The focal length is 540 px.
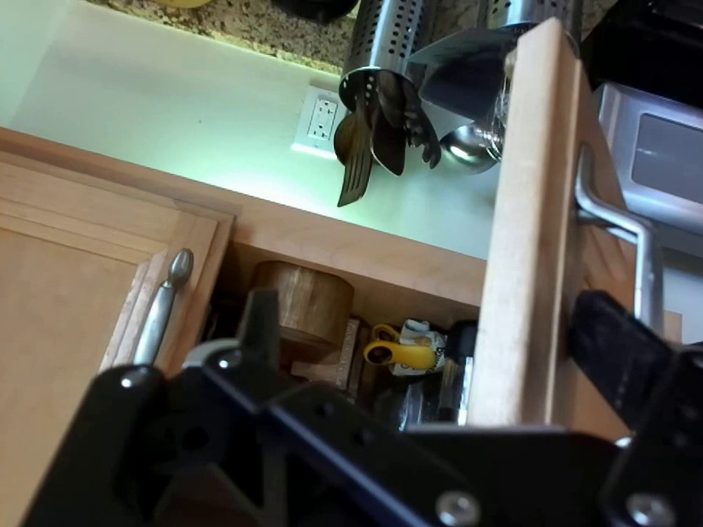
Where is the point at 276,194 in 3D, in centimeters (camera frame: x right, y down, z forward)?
(-10.9, -10.1, 77.5)

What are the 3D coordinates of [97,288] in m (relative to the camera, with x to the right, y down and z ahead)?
(-0.181, 0.017, 0.374)

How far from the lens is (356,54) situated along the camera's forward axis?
74.0 cm

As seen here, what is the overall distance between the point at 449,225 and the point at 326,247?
0.415 metres

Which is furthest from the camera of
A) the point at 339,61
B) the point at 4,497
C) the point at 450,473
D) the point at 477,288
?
the point at 339,61

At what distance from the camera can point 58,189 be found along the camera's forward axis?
382 millimetres

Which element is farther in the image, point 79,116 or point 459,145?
point 79,116

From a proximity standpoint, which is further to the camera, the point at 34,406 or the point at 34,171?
the point at 34,171

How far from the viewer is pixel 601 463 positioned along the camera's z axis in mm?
90

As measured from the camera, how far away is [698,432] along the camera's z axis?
0.090 m

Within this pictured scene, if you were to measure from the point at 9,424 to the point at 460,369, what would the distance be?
0.351 m

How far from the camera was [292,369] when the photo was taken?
563 mm

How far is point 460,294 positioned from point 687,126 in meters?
0.501

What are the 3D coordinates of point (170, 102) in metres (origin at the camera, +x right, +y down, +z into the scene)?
(-0.270, -0.240, 0.789)

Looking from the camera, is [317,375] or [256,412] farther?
[317,375]

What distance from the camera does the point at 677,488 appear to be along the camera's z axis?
0.244 ft

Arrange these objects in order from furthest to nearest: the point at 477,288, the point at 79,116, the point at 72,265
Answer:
1. the point at 79,116
2. the point at 477,288
3. the point at 72,265

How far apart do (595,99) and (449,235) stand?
0.865 ft

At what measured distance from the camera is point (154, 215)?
1.273ft

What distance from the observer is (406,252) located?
1.448 feet

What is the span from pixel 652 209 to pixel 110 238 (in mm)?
645

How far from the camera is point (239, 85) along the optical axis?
818 mm

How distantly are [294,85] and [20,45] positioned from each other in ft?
1.254
